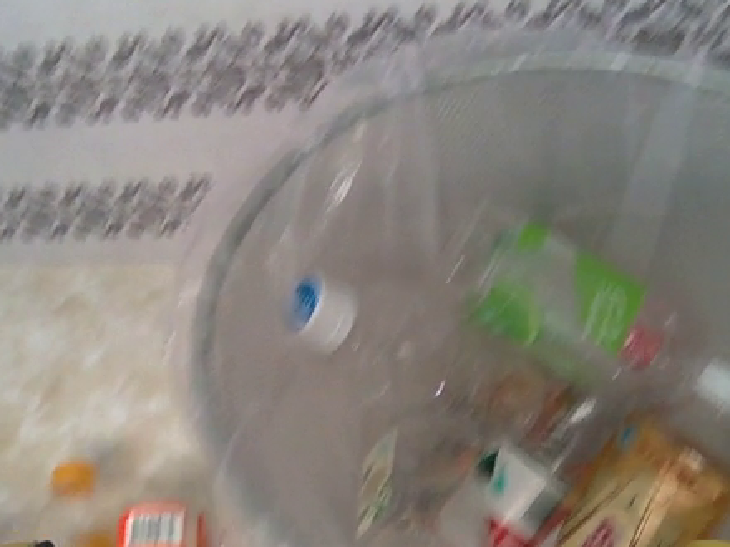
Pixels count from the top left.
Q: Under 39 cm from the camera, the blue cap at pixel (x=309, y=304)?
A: Yes.
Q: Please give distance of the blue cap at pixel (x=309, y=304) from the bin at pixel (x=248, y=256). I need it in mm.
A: About 36 mm.
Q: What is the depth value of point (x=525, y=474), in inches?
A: About 14.3 in.
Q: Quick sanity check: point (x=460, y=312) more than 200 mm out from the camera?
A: Yes.
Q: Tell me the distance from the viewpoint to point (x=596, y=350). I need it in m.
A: About 0.326 m.
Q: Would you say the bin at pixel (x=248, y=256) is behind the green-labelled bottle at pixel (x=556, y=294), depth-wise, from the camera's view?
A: No.
